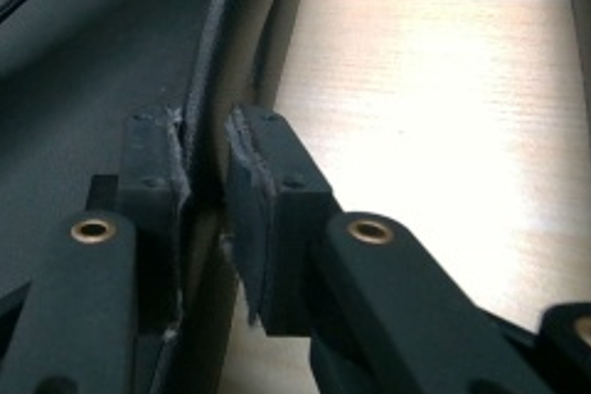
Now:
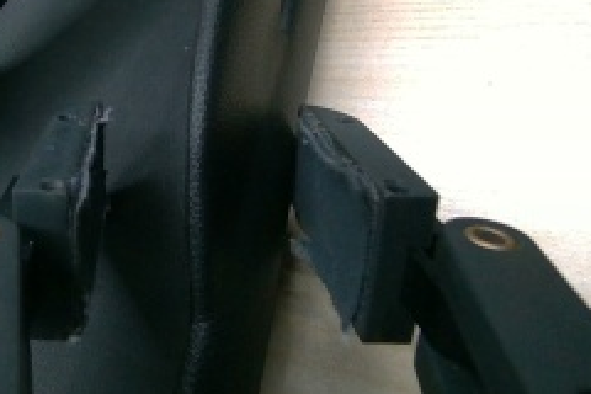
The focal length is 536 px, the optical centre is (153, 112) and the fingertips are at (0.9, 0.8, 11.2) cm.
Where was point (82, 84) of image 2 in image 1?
[63, 109]
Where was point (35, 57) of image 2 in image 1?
[14, 78]
